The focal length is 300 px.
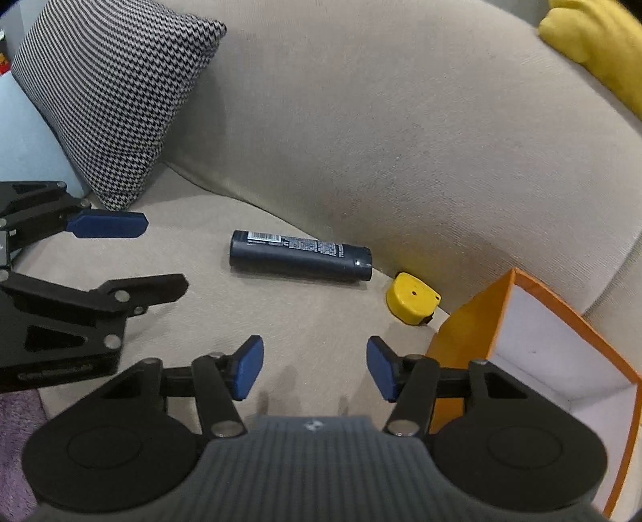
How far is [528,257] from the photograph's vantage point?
19.2 centimetres

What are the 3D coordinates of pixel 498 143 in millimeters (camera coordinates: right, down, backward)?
(121, -90, -168)

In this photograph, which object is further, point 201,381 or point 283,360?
point 283,360

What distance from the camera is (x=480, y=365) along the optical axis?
0.274ft

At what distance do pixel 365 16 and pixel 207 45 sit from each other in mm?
145

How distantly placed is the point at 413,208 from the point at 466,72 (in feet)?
0.368

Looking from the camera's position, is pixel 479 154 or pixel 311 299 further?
pixel 311 299

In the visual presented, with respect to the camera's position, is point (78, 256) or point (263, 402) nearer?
point (263, 402)

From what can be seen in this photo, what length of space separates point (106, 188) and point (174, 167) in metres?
0.085

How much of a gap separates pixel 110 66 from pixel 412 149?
26.6 cm

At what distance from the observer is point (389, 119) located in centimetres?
19.2

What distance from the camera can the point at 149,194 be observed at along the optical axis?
11.38 inches

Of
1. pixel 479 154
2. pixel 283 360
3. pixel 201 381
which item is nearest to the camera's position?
pixel 201 381

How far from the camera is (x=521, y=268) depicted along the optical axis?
0.197m

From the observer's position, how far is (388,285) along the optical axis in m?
0.262

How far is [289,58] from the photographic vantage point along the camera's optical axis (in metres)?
0.194

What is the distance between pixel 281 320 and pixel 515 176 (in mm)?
207

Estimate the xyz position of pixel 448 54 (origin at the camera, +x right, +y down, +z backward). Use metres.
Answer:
(0.086, -0.152, -0.154)

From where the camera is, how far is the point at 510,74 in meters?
0.143

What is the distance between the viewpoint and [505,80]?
5.76 inches

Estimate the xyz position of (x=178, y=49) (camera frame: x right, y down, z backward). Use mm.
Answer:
(-127, -194, -183)

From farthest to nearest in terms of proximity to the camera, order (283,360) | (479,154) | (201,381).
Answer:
(283,360) > (479,154) > (201,381)

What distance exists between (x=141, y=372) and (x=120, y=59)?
0.258 meters
